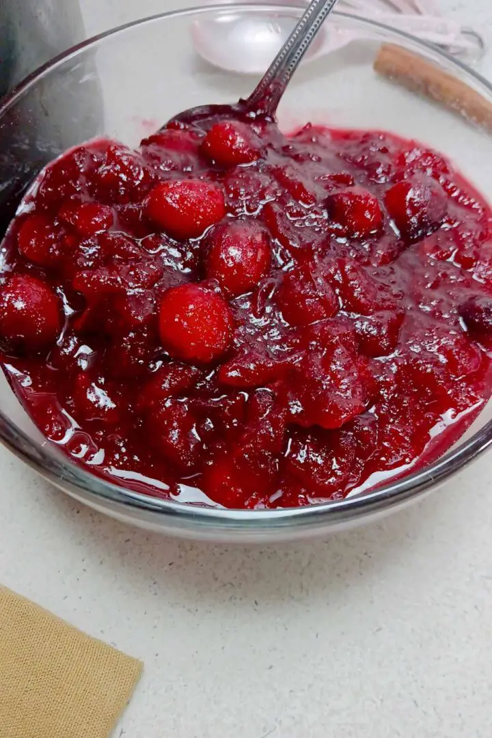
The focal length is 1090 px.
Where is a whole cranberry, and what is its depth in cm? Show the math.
Location: (195, 323)
Edge pixels: (175, 287), (214, 360)
Size in pixels = sqrt((214 - 175)^2 + (360 - 287)^2) = 83 px
Actual size ≈ 1.8 cm
Distance from the camera = focal length * actual size / size in pixels = 1090 * 1.8 / 83 = 23.6 cm
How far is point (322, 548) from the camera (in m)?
0.254
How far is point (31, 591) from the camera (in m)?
0.249
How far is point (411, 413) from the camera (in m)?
0.243
